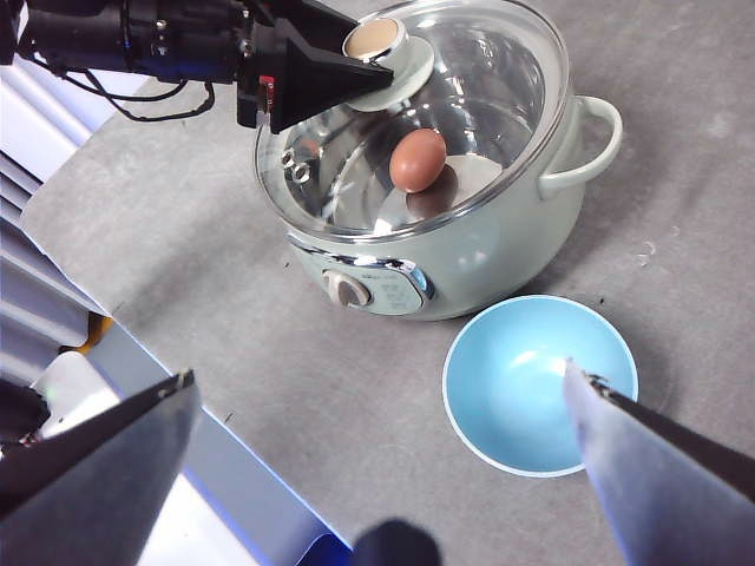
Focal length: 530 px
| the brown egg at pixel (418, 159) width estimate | 4 centimeters |
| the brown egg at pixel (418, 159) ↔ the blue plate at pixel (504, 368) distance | 18 centimeters |
